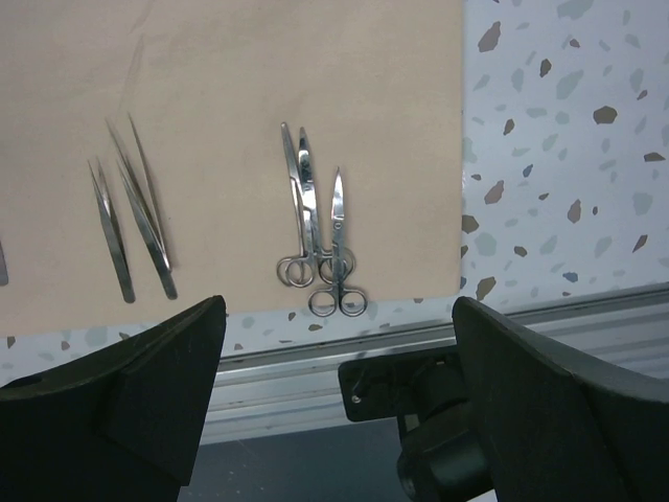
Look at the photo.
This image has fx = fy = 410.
The gap between the jaw tips and the scissors seen at 345,298 is about 0.230 m.
